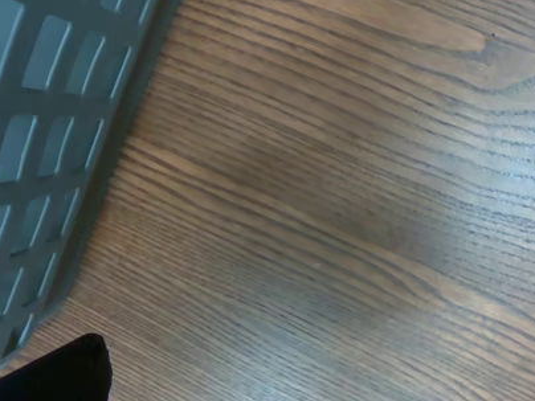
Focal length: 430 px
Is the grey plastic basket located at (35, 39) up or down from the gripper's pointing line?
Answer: Move the gripper up.
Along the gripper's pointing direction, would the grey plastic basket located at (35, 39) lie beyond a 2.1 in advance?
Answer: Yes
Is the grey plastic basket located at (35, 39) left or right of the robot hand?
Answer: Left for the grey plastic basket located at (35, 39).
